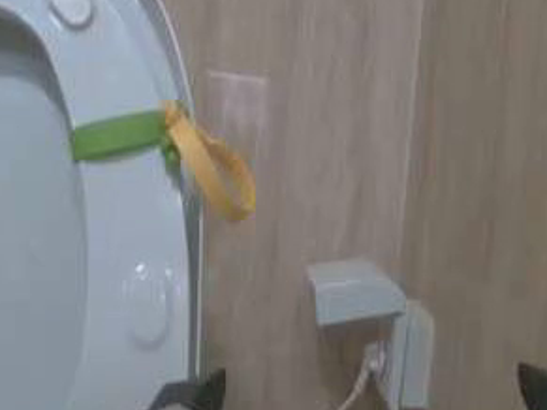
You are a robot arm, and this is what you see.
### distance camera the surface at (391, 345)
759 millimetres

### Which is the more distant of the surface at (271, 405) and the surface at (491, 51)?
the surface at (271, 405)

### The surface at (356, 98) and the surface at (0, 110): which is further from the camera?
the surface at (356, 98)

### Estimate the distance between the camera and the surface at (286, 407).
880 millimetres

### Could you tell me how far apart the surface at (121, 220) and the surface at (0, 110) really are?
145 millimetres

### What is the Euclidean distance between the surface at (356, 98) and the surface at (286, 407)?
346 millimetres

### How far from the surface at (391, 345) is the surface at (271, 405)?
209 millimetres

